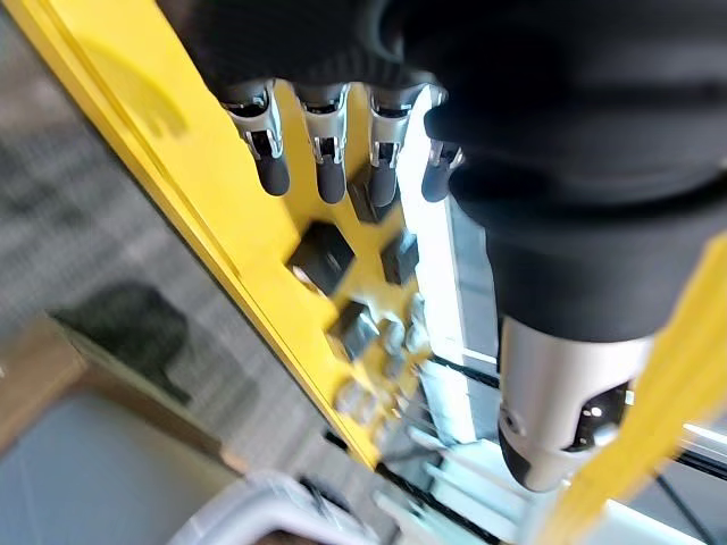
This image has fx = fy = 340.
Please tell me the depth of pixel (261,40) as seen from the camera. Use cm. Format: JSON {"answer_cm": 7.1}
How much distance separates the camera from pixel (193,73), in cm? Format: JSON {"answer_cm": 34.8}
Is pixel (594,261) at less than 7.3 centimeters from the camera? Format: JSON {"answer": true}
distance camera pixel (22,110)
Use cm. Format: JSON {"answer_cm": 39.7}
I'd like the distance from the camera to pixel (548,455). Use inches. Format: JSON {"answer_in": 2.9}
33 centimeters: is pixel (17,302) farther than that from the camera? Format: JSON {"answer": true}
